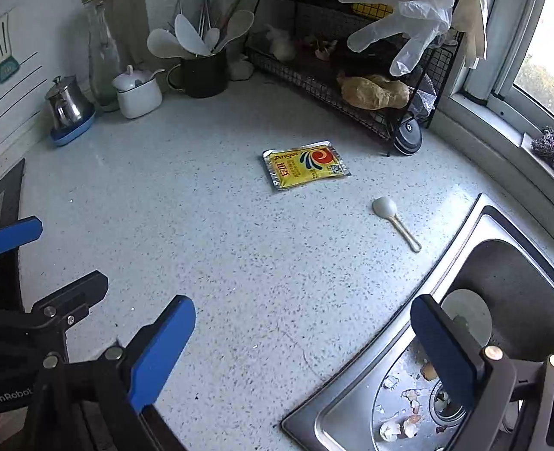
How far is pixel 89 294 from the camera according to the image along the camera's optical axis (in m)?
0.107

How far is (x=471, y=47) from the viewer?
20.7 centimetres

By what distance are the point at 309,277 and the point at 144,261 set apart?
0.583 ft

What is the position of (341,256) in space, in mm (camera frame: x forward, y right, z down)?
(264, 66, 32)

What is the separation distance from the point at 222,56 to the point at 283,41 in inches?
4.68

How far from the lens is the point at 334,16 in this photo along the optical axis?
40.0 centimetres

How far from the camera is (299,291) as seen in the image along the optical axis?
24.4 centimetres

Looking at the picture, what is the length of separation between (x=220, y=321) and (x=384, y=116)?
34.0 cm

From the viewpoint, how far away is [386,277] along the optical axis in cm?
24.9

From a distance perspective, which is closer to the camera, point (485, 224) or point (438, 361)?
point (438, 361)

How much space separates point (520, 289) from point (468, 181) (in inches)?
8.09

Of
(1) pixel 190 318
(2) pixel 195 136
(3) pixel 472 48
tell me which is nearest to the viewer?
(1) pixel 190 318

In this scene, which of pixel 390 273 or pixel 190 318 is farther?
pixel 390 273

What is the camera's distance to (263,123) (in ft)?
1.293

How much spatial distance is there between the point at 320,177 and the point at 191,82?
0.315 m

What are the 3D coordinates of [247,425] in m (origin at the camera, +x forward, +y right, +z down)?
(0.174, -0.029, 0.167)

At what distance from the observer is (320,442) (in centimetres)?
16.2

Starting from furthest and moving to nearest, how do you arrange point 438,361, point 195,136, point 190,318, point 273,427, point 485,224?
point 195,136, point 485,224, point 273,427, point 190,318, point 438,361

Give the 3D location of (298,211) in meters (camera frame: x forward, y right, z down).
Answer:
(0.296, 0.024, -0.016)

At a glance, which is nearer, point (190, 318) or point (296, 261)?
point (190, 318)

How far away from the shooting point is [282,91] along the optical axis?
0.459m

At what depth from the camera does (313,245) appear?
27.2cm

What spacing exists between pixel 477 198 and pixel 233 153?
368 millimetres
